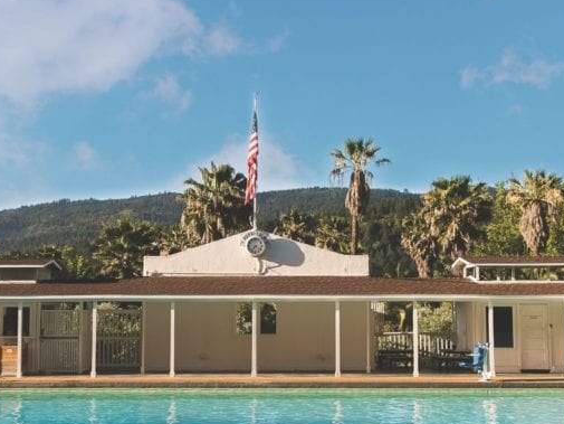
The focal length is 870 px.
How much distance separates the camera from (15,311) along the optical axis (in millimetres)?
24383

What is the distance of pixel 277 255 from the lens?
84.3 feet

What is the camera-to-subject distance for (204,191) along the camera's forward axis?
4212 centimetres

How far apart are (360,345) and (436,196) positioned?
61.0 feet

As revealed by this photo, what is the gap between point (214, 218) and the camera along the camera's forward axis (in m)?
41.7

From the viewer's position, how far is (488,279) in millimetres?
26280

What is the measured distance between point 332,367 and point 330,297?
3335 mm

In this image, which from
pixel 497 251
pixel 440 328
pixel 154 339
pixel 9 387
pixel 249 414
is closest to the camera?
pixel 249 414

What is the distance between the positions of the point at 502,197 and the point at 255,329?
42.5 meters

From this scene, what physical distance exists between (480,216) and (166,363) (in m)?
20.7

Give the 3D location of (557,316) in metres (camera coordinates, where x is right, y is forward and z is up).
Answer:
(7.70, 24.40, -2.91)

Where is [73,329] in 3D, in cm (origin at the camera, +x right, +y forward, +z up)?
(-596, 2476, -335)

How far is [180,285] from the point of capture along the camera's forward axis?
23.5 metres

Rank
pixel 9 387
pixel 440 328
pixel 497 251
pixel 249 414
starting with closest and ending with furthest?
pixel 249 414 < pixel 9 387 < pixel 440 328 < pixel 497 251

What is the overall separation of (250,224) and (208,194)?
8.52ft

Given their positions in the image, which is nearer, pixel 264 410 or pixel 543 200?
pixel 264 410

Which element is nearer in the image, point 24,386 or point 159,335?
point 24,386

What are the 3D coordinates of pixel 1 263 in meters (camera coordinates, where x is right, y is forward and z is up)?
(-8.06, 25.00, -1.48)

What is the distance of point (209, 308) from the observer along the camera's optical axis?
81.1 ft

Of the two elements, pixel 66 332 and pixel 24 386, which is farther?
pixel 66 332

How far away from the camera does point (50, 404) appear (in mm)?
18748

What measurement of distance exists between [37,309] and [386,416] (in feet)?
38.3

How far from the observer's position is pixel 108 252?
4464 cm
